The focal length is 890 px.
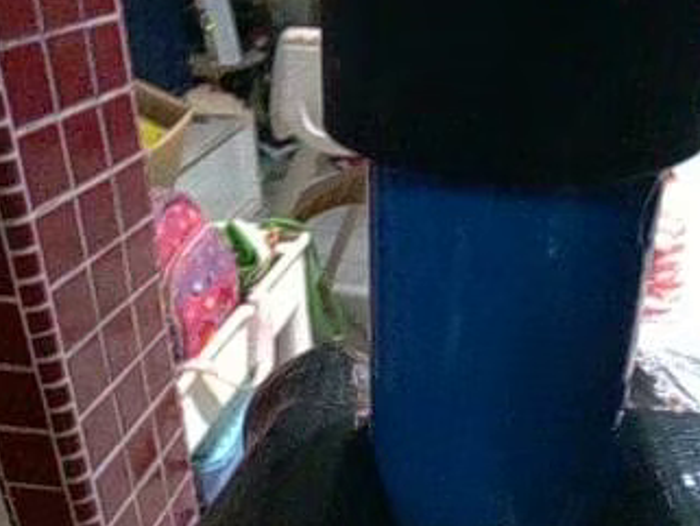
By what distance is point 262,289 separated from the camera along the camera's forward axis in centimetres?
108.2

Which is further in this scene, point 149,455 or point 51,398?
point 149,455

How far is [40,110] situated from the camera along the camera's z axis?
57.2cm

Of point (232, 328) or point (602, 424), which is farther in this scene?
point (232, 328)

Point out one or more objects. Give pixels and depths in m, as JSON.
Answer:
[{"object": "blue handle", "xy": [476, 492], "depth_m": 0.064}]

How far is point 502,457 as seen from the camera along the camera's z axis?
62 millimetres

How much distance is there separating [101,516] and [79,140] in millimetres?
269

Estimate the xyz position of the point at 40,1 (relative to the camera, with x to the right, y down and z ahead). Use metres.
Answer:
(-0.187, -0.157, 0.570)

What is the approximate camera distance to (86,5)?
62.0 cm

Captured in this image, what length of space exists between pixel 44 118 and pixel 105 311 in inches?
5.76

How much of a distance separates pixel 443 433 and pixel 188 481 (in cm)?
78.5

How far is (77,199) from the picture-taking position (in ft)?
2.020

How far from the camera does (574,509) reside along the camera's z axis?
0.064 meters

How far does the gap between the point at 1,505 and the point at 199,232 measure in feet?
1.321

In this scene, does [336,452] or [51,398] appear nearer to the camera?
[336,452]

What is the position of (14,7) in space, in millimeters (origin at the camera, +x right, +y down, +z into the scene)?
(-193, -146, 544)

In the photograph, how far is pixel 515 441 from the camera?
0.062 meters

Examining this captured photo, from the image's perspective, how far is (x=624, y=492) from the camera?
0.065 metres
